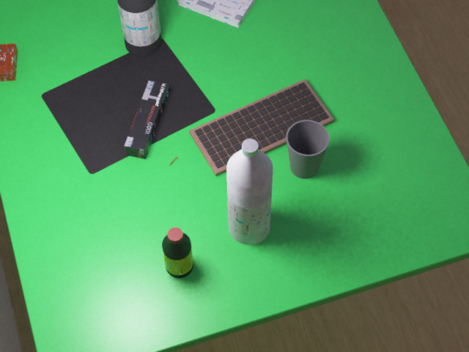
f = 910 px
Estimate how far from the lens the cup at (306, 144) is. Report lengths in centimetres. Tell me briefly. About 199 centimetres from the camera.
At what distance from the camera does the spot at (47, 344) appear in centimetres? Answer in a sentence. The camera is 180 centimetres from the spot at (47, 344).
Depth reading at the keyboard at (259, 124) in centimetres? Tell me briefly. 204 centimetres, roughly.
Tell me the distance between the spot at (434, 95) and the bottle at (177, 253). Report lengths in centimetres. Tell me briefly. ~165 centimetres
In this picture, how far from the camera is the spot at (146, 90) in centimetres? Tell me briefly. Close to 207 centimetres.
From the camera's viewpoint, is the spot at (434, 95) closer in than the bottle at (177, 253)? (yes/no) no
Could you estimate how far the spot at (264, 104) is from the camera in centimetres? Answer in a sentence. It's roughly 207 centimetres from the lens.
